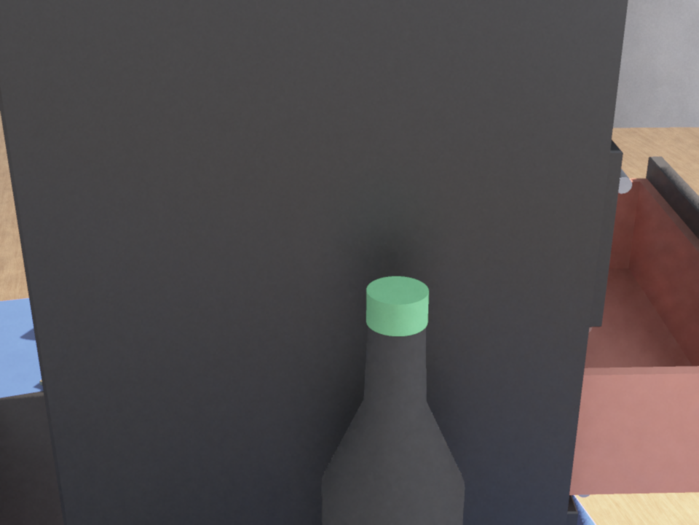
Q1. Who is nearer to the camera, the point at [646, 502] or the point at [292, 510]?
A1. point at [292, 510]

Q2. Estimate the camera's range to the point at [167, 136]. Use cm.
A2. 49.0

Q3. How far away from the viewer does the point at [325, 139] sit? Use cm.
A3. 49.3

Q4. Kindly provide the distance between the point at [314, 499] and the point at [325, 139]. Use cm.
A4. 22.1

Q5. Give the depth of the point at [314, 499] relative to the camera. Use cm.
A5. 58.8

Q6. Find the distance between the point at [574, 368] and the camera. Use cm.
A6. 55.5

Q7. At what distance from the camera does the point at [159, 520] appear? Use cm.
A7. 59.1

